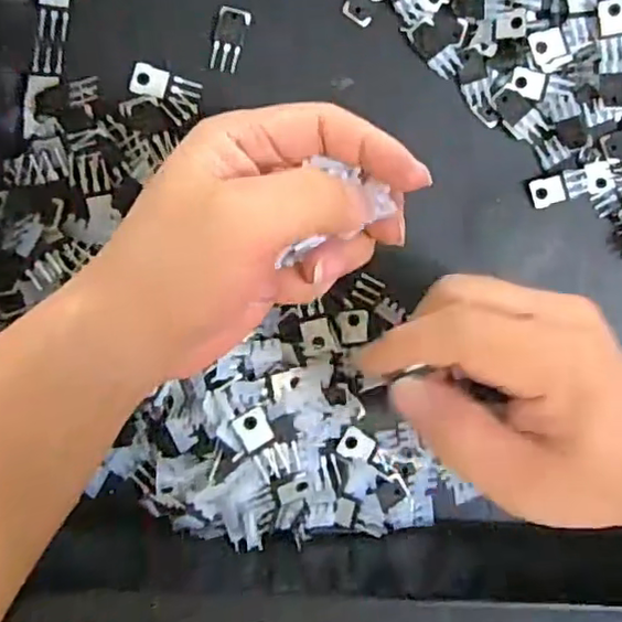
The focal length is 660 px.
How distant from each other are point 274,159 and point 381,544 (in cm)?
22.4

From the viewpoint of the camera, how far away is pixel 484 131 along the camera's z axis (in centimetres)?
35.0

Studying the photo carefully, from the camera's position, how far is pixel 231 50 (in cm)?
34.6

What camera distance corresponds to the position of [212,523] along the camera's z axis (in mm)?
353

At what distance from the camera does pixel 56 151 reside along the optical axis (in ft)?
1.088

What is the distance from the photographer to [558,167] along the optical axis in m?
0.348

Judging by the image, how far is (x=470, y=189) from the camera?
35.9 centimetres

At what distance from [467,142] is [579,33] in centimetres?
8.1

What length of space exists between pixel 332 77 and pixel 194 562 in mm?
254

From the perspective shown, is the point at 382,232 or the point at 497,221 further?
the point at 497,221

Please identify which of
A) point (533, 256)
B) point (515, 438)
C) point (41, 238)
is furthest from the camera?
point (533, 256)

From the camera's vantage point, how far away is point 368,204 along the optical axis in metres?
0.241

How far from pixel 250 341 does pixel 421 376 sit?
11.9 centimetres

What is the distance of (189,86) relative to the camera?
349mm

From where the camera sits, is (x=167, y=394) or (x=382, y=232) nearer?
(x=382, y=232)

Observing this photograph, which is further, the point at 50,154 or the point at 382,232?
the point at 50,154

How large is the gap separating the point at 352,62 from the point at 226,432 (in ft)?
0.663

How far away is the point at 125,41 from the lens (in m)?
0.346

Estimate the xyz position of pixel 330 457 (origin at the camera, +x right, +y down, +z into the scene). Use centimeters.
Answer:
(1.4, 7.2, 35.6)

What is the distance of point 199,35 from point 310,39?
58mm

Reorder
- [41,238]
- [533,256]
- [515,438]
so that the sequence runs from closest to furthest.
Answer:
[515,438] < [41,238] < [533,256]

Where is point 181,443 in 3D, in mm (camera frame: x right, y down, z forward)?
(-57, 59, 333)

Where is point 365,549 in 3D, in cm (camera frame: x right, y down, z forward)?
(3.3, 12.2, 36.4)
